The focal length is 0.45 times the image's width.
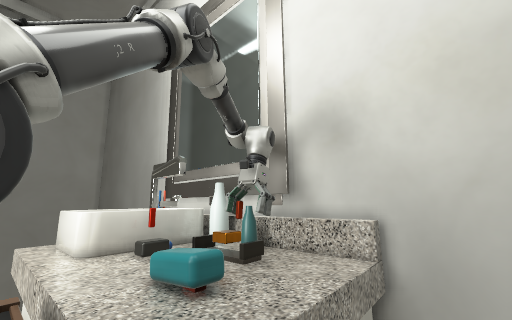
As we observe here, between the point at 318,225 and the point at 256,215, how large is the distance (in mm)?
284

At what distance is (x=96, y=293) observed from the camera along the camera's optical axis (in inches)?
16.08

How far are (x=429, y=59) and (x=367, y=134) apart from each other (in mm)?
232

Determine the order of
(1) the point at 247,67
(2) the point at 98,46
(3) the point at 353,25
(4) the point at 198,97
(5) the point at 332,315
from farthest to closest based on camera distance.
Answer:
(4) the point at 198,97
(1) the point at 247,67
(3) the point at 353,25
(5) the point at 332,315
(2) the point at 98,46

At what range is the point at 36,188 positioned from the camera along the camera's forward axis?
1.900m

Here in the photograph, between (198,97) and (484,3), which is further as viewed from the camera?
(198,97)

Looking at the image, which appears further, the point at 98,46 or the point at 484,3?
the point at 484,3

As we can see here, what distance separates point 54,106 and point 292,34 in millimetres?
893

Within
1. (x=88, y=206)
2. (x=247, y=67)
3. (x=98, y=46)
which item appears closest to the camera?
(x=98, y=46)

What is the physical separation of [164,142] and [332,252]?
1202 mm

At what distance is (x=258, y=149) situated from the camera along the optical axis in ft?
2.378

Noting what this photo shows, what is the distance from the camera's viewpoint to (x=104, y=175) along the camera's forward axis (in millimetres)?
2193

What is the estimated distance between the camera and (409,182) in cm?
60.3

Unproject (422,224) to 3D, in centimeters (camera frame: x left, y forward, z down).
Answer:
(-40.0, 57.4, 15.5)

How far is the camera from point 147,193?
5.140 ft

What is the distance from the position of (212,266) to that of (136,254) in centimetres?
41.4

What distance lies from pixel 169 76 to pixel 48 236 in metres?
1.637

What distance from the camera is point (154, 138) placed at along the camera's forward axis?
1.600m

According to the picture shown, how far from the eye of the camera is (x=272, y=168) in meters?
0.885

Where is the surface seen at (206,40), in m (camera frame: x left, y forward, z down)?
(0.098, 0.473, -0.237)

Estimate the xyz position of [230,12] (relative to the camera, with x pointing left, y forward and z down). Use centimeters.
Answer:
(12.5, 117.3, -72.4)

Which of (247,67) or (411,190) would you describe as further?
(247,67)

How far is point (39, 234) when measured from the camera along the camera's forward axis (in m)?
1.879
